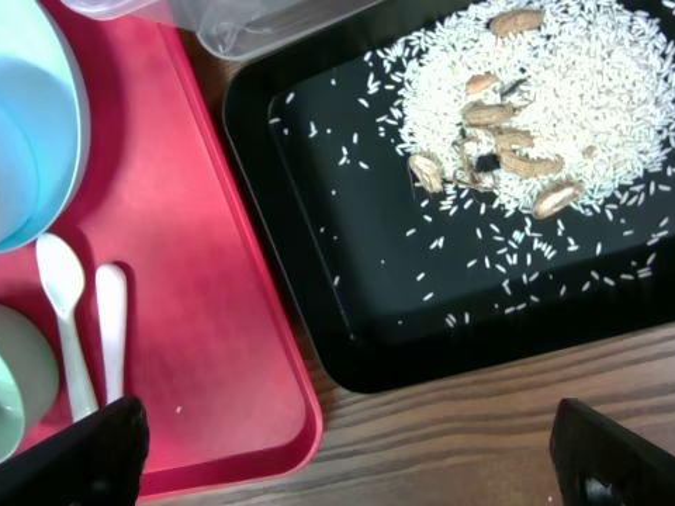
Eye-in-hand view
To center on the black tray at (388, 346), the arm must translate right.
The remaining forward travel before the fingers are even with the red tray at (153, 218) is 0.201 m.
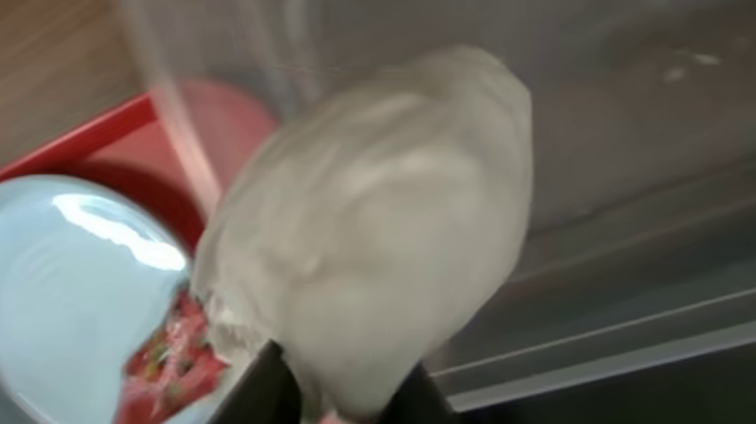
To center on the red tray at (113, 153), the arm must translate left.
The remaining forward travel before the fingers are even with the red tray is 0.195 m.
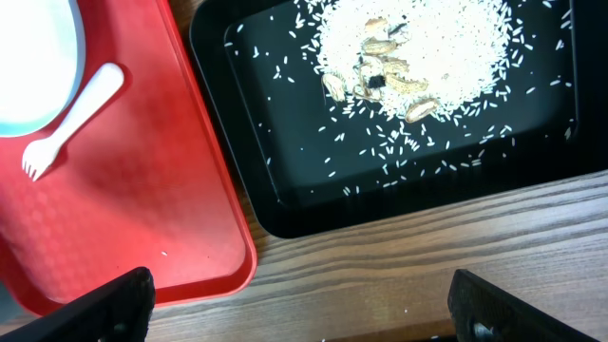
To center on the red tray at (131, 207), the arm must translate left.
The remaining forward travel before the fingers are even with the white fork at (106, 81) is 0.199 m.
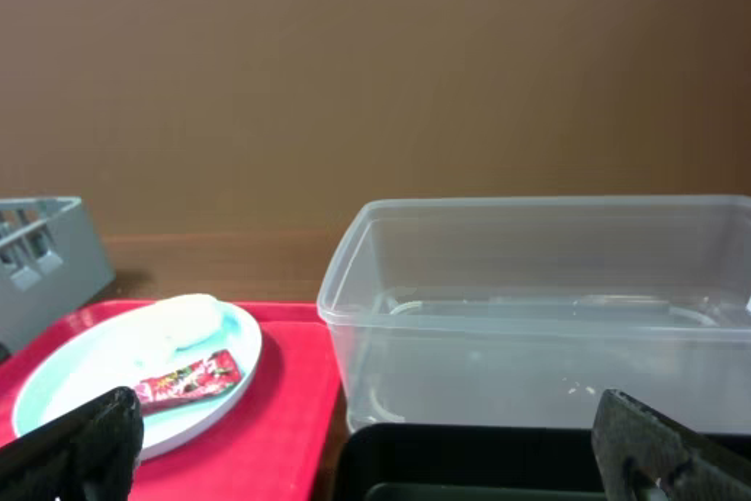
To center on the red tray at (247, 462), the arm must translate left.
The remaining forward travel before the fingers are even with the red tray at (247, 462) is 0.145 m.
